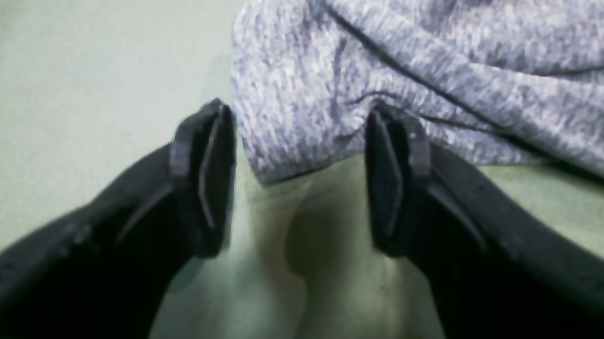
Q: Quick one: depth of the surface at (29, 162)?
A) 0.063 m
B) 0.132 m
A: B)
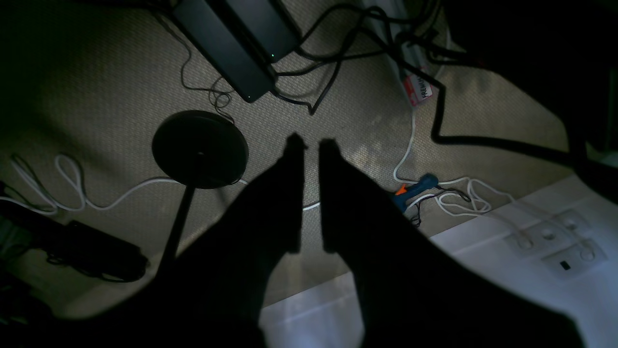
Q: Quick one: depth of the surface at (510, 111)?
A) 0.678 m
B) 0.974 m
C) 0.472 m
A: A)
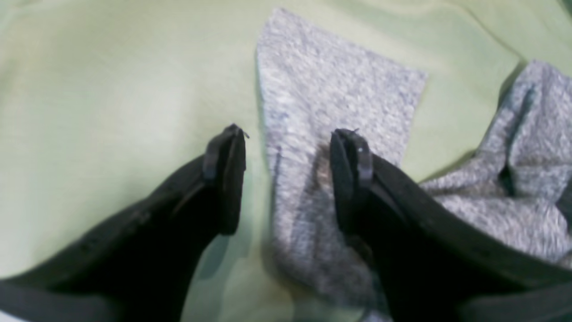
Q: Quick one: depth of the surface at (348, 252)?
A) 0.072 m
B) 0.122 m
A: B)
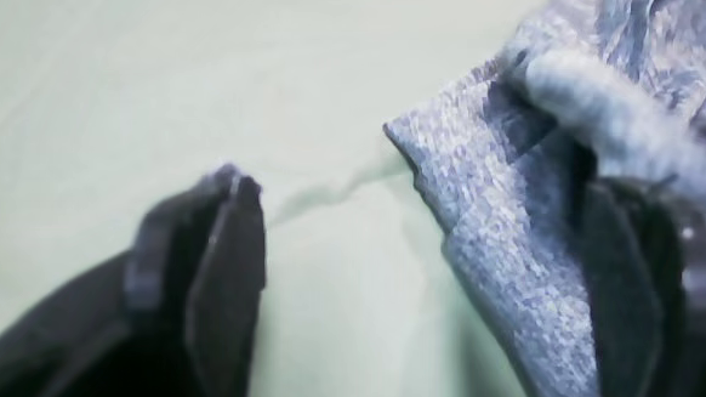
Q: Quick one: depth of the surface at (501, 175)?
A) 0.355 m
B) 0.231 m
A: B)
